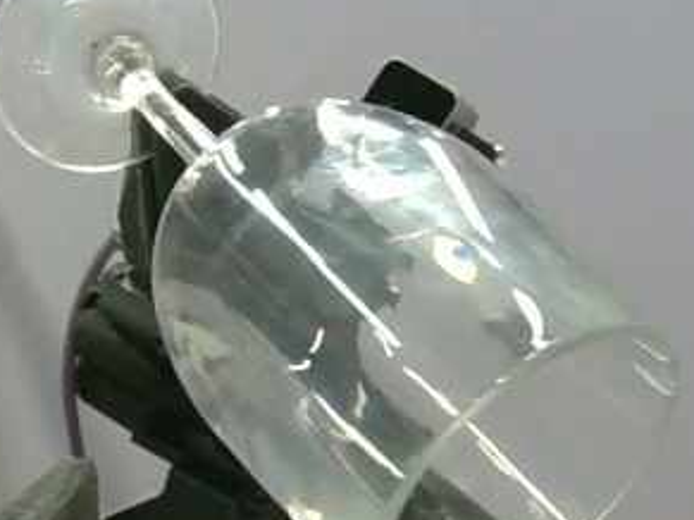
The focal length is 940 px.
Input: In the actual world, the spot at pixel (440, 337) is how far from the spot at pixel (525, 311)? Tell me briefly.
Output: Just about 1.3 centimeters.
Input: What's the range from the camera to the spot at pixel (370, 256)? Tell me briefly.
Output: 15.3 centimeters or so.
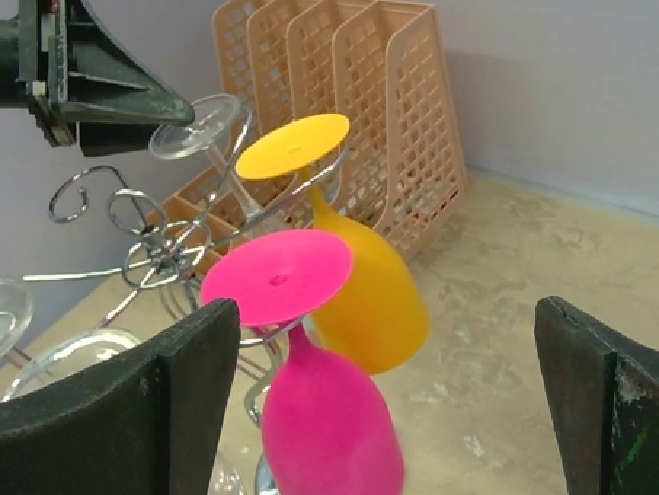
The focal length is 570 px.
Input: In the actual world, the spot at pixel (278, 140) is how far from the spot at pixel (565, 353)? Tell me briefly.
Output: Just about 28.1 centimeters.
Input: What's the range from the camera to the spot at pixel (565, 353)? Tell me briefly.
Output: 12.1 centimeters or so.
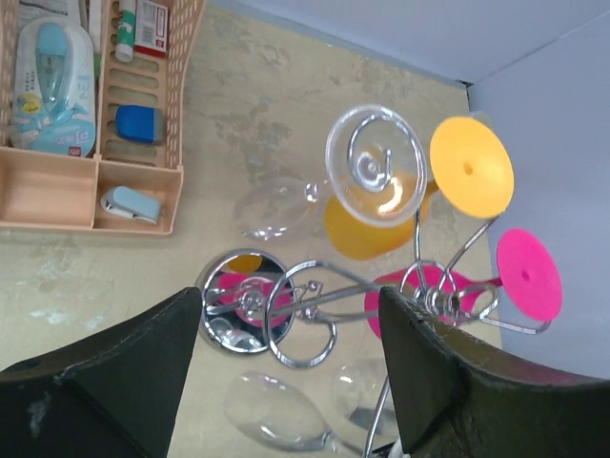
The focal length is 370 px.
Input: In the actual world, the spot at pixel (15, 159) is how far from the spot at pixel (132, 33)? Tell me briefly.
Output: Just about 22.5 centimeters.
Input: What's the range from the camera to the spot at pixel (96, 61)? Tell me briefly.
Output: 42.1 centimeters or so.
